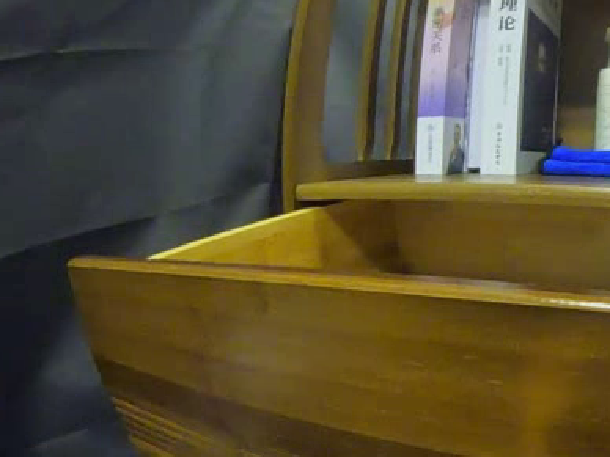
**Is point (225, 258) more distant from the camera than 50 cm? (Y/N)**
N.

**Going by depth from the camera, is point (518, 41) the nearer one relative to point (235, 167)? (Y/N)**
Y.

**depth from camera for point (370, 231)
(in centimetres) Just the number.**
45.4

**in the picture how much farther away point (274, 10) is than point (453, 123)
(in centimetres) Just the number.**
52.7

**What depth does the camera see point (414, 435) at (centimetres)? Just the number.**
14.9

